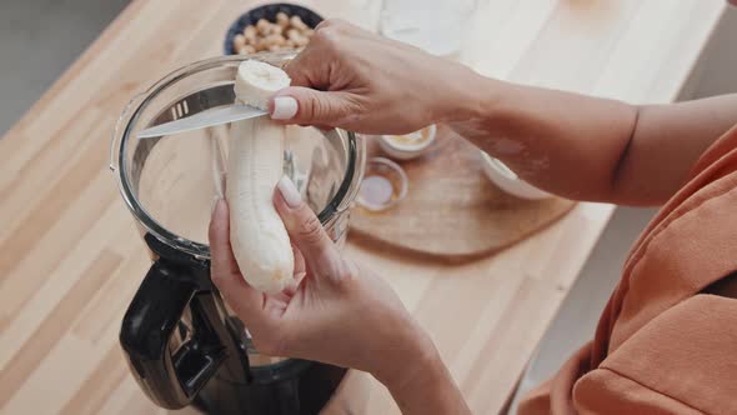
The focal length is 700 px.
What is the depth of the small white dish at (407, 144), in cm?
84.3
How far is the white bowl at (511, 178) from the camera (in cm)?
81.4
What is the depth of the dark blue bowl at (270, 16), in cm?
90.7
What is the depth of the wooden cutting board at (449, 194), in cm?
81.2
